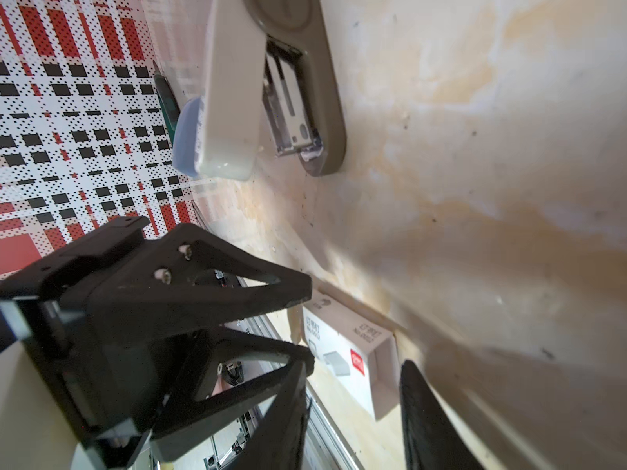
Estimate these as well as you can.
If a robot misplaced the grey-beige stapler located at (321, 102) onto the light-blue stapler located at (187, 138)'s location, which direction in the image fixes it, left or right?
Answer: right
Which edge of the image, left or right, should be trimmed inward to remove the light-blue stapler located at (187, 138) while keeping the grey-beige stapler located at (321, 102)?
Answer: left
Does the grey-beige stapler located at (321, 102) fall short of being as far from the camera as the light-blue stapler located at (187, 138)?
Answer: yes
